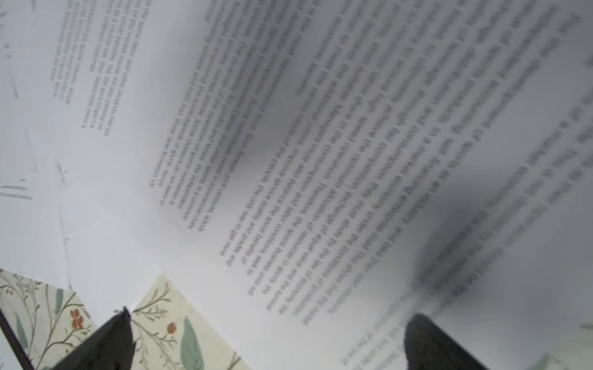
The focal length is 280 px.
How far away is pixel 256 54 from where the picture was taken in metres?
0.117

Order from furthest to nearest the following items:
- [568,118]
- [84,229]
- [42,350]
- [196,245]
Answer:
[42,350] → [84,229] → [196,245] → [568,118]

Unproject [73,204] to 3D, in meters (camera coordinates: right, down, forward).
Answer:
(-0.151, 0.013, 0.175)

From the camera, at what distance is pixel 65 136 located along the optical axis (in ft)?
0.550

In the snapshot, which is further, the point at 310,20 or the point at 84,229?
the point at 84,229

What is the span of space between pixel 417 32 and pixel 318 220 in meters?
0.075

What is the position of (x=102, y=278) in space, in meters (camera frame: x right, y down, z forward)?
(-0.130, 0.059, 0.177)

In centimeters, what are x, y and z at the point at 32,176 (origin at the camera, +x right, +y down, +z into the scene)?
(-19.4, -0.6, 18.7)

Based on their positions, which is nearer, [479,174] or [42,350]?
[479,174]

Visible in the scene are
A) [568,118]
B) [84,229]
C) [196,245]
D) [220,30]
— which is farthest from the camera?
[84,229]

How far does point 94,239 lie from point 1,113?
4.91 inches

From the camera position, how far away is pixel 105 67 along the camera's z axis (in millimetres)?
147

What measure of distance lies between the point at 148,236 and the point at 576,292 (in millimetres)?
183

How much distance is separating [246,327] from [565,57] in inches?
6.18

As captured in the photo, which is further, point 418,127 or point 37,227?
point 37,227

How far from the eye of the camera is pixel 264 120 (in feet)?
0.397

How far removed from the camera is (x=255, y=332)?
14.2 centimetres

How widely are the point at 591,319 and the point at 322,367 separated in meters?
0.095

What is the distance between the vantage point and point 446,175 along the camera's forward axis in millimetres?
103

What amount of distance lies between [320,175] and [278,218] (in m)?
0.027

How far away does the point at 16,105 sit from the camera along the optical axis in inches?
7.10

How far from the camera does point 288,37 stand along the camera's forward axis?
4.40 inches

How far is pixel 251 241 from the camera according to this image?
0.134 metres
